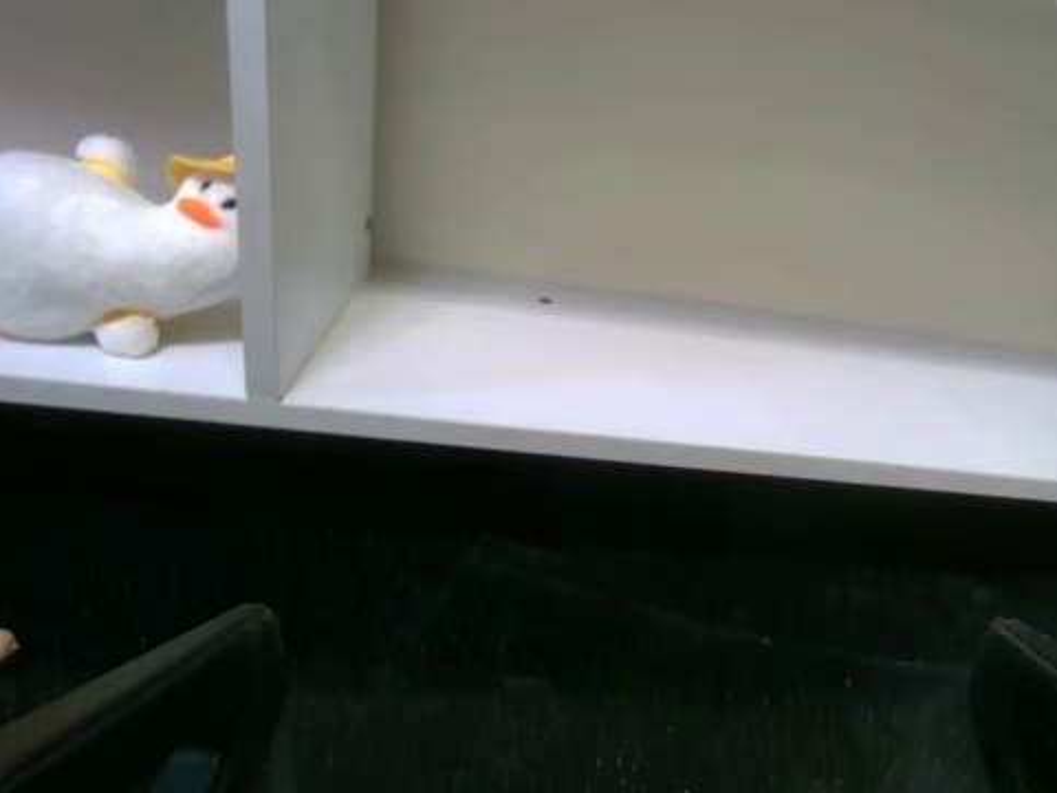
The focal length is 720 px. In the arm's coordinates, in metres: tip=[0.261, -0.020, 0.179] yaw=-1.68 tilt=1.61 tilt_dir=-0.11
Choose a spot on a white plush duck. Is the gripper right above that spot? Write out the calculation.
White plush duck: pixel (75, 261)
Where the gripper would land: below the picture
Gap right in the picture: about -0.216 m
Gap up in the picture: about 0.195 m
Picture right, in the arm's axes = (cos(yaw), sin(yaw)) = (cos(-1.68), sin(-1.68)) = (-0.109, -0.994)
Picture up, in the arm's axes = (-sin(yaw), cos(yaw)) = (0.994, -0.109)
Move = gap right * picture right + gap up * picture up = -0.216 * (-0.109, -0.994) + 0.195 * (0.994, -0.109) = (0.217, 0.193) m
Target = tip + move = (0.261, -0.020) + (0.217, 0.193) = (0.478, 0.173) m
Distance to move = sqrt(0.217^2 + 0.193^2) = 0.290 m
Lined up (within 0.02 m)? 0.290 >= 0.02, so no
